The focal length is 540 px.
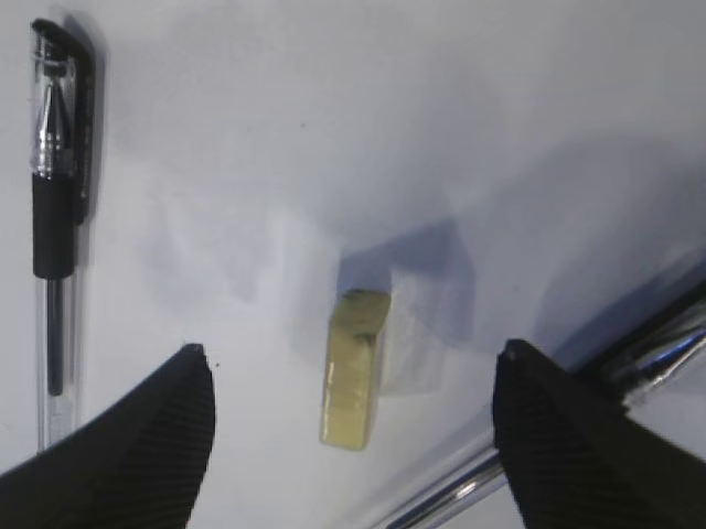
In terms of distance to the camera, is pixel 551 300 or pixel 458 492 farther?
pixel 458 492

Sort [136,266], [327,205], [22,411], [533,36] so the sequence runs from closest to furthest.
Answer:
[533,36] → [327,205] → [136,266] → [22,411]

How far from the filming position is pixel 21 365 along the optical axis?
0.182 m

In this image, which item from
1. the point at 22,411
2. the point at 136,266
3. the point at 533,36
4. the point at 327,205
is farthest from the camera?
the point at 22,411

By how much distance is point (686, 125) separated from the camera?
109 millimetres

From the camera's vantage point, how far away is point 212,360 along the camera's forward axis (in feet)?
0.527

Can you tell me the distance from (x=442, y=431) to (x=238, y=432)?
0.063 metres

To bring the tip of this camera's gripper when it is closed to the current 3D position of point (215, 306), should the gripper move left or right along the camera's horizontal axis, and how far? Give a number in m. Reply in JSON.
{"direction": "left", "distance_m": 0.039}

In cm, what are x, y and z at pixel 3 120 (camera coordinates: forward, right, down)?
(15.2, -9.8, -3.4)

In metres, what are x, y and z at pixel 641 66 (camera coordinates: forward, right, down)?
(0.108, 0.057, -0.035)

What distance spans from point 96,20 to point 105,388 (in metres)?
0.111

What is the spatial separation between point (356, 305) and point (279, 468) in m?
0.069

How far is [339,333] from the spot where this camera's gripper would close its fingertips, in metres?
0.006

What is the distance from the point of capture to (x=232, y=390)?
16.3 centimetres

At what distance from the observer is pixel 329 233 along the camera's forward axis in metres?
0.137

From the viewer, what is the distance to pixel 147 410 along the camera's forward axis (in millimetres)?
88

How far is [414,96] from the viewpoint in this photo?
0.121 meters

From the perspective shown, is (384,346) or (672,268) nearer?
(672,268)

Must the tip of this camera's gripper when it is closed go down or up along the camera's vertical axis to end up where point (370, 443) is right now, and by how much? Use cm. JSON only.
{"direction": "down", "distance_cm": 3.2}

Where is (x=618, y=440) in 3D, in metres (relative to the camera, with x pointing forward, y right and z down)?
(0.079, 0.038, 0.028)

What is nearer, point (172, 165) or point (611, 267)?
point (611, 267)

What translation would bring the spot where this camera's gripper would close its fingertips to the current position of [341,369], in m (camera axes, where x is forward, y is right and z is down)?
(0.003, -0.002, 0.003)

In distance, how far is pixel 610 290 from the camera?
124mm

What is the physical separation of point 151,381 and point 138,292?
0.069 metres

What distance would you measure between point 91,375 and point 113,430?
0.106m

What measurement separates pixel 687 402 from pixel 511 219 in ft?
0.196

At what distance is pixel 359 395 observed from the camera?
0.409 ft
